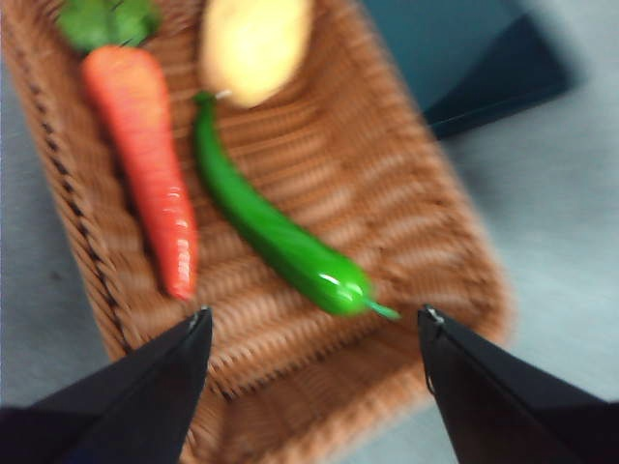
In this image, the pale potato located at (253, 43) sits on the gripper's left.
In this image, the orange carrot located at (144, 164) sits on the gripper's left.
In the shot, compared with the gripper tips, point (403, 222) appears higher.
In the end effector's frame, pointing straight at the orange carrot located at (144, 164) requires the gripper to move up.
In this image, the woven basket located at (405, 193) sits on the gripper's right.
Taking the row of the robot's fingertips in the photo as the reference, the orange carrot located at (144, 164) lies above it.
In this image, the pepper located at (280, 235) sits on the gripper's left.
